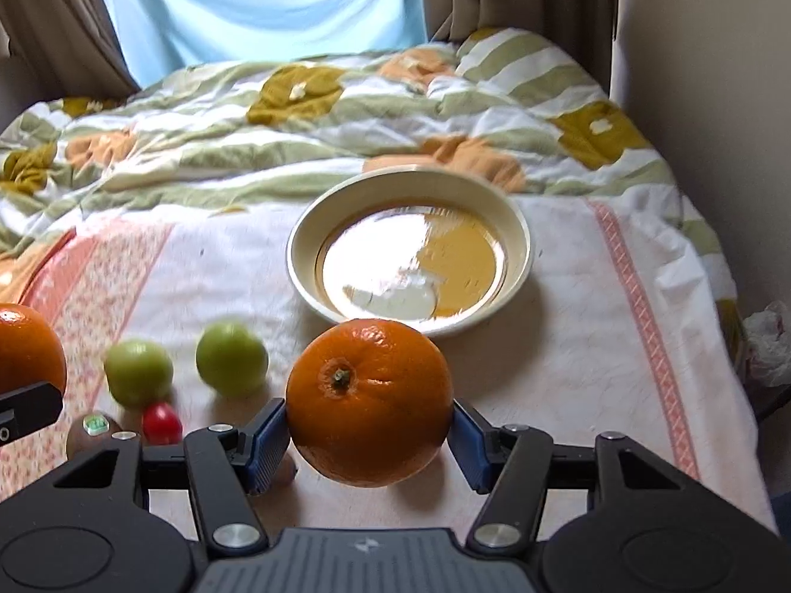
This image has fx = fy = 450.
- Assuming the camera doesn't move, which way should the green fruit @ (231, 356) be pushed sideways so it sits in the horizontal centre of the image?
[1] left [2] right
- 2
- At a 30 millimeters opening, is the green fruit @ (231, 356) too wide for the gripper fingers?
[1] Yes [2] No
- 1
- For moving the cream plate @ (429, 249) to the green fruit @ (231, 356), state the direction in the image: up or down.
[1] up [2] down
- 2
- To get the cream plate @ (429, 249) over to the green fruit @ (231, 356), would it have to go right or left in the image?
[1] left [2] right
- 1
